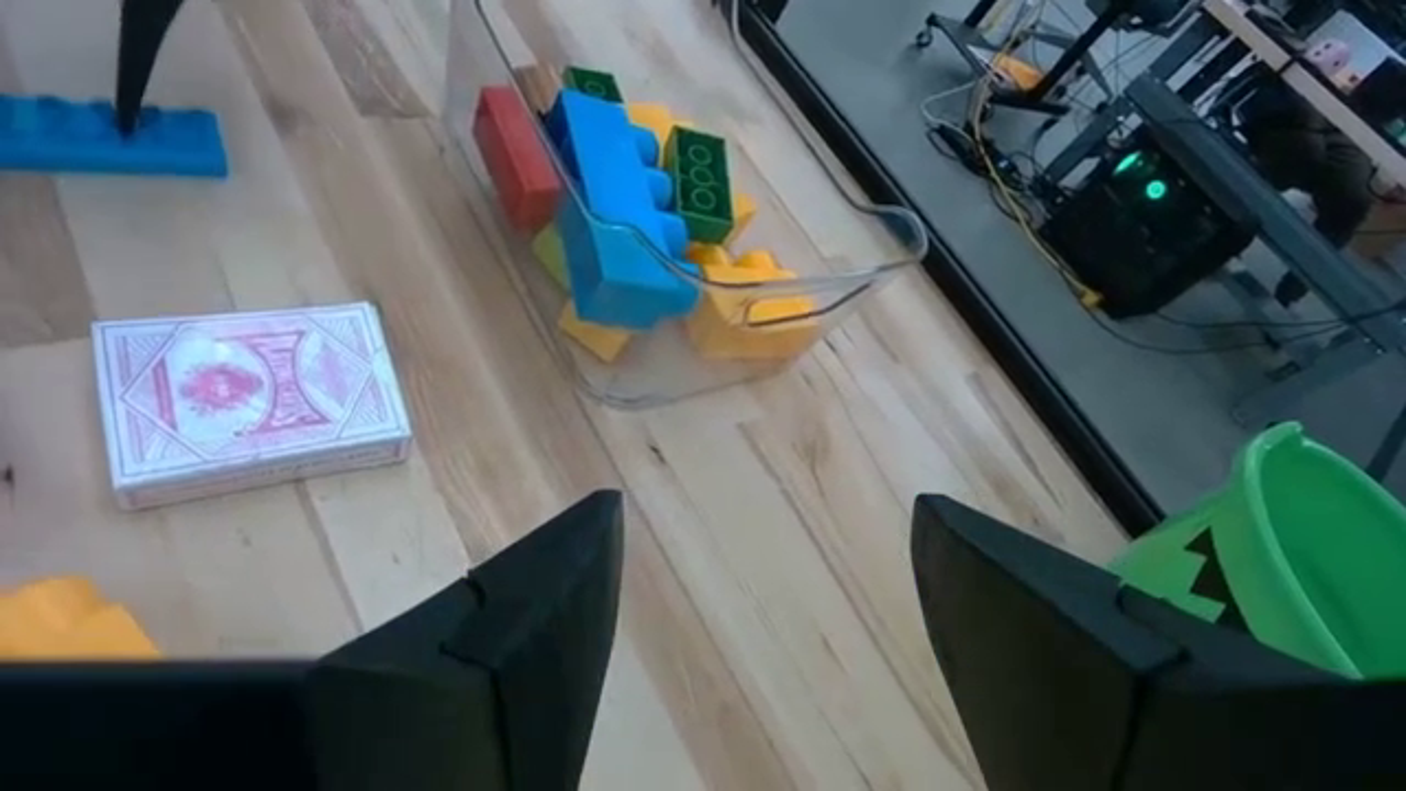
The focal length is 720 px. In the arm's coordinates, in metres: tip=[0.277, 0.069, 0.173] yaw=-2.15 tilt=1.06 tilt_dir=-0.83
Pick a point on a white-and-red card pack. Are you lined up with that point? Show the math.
White-and-red card pack: at (251, 398)
Spot straight below the gripper: (509, 754)
Error right in the image: about -0.116 m
Error up in the image: about 0.104 m
Image right, in the arm's axes = (cos(yaw), sin(yaw)) = (cos(-2.15), sin(-2.15)) = (-0.547, -0.837)
Image up, in the arm's axes = (-sin(yaw), cos(yaw)) = (0.837, -0.547)
Move = error right * image right + error up * image up = -0.116 * (-0.547, -0.837) + 0.104 * (0.837, -0.547) = (0.150, 0.040) m
Target = tip + move = (0.277, 0.069) + (0.150, 0.040) = (0.427, 0.109) m
Distance to move = sqrt(0.150^2 + 0.040^2) = 0.155 m
Lined up (within 0.02 m)? 0.155 >= 0.02, so no
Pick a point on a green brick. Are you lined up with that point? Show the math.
Green brick: at (695, 152)
Spot straight below the gripper: (509, 754)
Error right in the image: about 0.041 m
Error up in the image: about 0.297 m
Image right, in the arm's axes = (cos(yaw), sin(yaw)) = (cos(-2.15), sin(-2.15)) = (-0.547, -0.837)
Image up, in the arm's axes = (-sin(yaw), cos(yaw)) = (0.837, -0.547)
Move = error right * image right + error up * image up = 0.041 * (-0.547, -0.837) + 0.297 * (0.837, -0.547) = (0.226, -0.197) m
Target = tip + move = (0.277, 0.069) + (0.226, -0.197) = (0.503, -0.128) m
Distance to move = sqrt(0.226^2 + (-0.197)^2) = 0.300 m
Lined up (within 0.02 m)? 0.300 >= 0.02, so no
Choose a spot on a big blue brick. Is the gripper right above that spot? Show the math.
Big blue brick: at (627, 288)
Spot straight below the gripper: (509, 754)
Error right in the image: about 0.010 m
Error up in the image: about 0.180 m
Image right, in the arm's axes = (cos(yaw), sin(yaw)) = (cos(-2.15), sin(-2.15)) = (-0.547, -0.837)
Image up, in the arm's axes = (-sin(yaw), cos(yaw)) = (0.837, -0.547)
Move = error right * image right + error up * image up = 0.010 * (-0.547, -0.837) + 0.180 * (0.837, -0.547) = (0.145, -0.107) m
Target = tip + move = (0.277, 0.069) + (0.145, -0.107) = (0.422, -0.038) m
Distance to move = sqrt(0.145^2 + (-0.107)^2) = 0.180 m
Lined up (within 0.02 m)? 0.180 >= 0.02, so no
